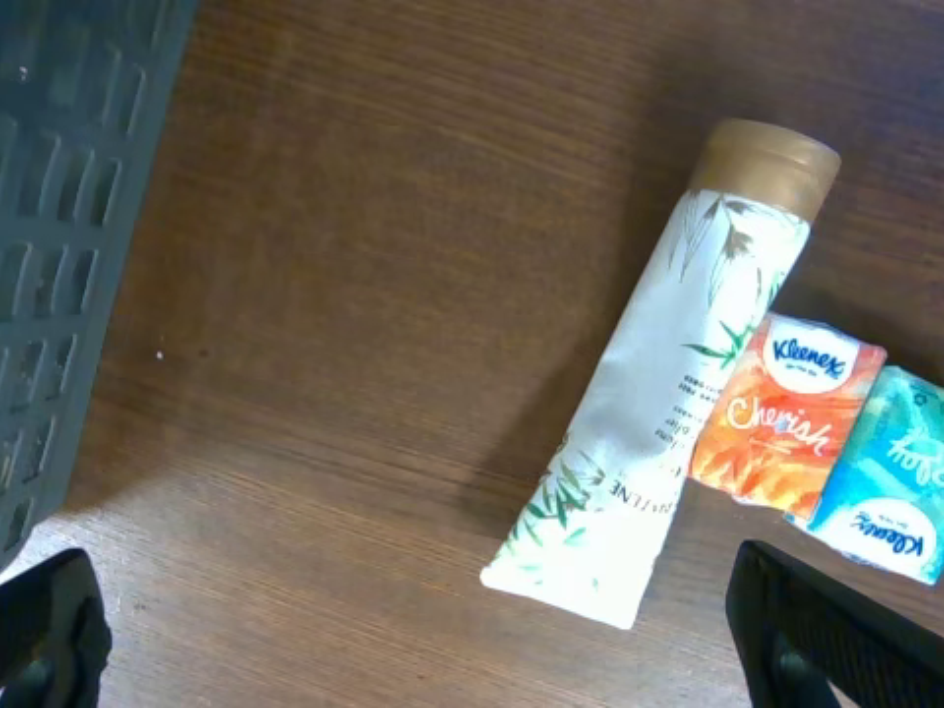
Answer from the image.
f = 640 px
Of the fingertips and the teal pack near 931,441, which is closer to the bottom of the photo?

the fingertips

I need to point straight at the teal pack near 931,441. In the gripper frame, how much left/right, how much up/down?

200 mm to the right, 66 mm down

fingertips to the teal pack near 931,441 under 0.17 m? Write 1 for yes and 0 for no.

0

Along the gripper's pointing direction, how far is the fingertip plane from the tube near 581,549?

130 mm

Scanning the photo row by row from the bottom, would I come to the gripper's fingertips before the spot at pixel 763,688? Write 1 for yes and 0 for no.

0

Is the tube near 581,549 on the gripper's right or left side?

right

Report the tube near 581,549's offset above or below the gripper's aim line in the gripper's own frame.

115 mm down

